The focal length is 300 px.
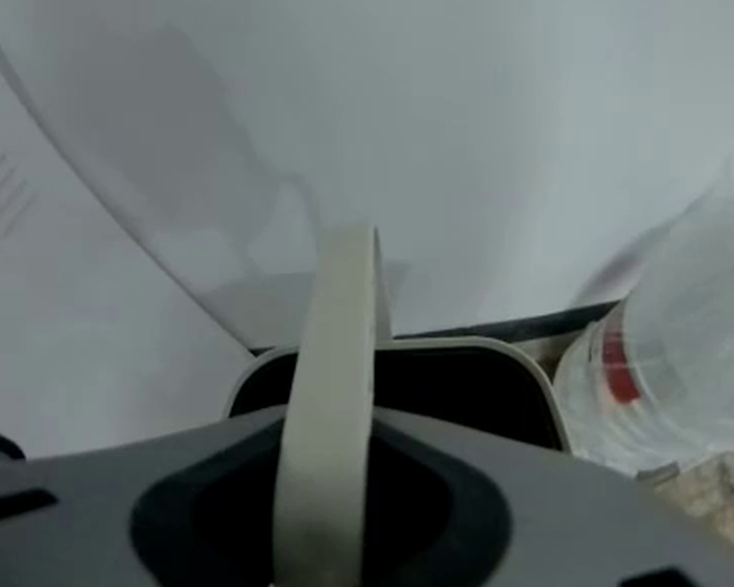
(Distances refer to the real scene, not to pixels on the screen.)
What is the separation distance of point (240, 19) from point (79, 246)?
0.796 ft

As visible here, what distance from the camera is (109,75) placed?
5.59 inches

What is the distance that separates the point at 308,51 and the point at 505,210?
24.4cm

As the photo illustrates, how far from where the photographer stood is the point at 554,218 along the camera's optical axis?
0.321m

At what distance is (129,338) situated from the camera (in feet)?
0.883

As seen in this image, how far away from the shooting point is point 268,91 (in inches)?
7.17

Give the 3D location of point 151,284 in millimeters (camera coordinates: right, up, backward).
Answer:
(-255, 6, -309)

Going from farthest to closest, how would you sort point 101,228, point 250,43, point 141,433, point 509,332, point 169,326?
1. point 509,332
2. point 169,326
3. point 141,433
4. point 101,228
5. point 250,43

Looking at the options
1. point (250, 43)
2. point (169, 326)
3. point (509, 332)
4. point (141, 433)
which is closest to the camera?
point (250, 43)

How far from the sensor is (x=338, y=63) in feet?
0.567

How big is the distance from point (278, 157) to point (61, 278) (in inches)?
8.79

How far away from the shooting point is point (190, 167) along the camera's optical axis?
22.5 cm

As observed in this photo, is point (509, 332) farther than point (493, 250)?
Yes

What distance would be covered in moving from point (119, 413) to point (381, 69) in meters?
0.393

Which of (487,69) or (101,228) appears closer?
(487,69)

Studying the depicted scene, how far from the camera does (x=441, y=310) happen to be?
0.475 m

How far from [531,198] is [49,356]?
18.70 inches

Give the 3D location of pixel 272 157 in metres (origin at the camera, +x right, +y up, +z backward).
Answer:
(-0.078, 0.114, -0.230)

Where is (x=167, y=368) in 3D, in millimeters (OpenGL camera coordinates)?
(-244, -101, -329)

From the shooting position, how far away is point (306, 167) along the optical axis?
243mm

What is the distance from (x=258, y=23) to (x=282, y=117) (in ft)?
0.234

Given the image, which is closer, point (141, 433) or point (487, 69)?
point (487, 69)

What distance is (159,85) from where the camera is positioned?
16.0 centimetres
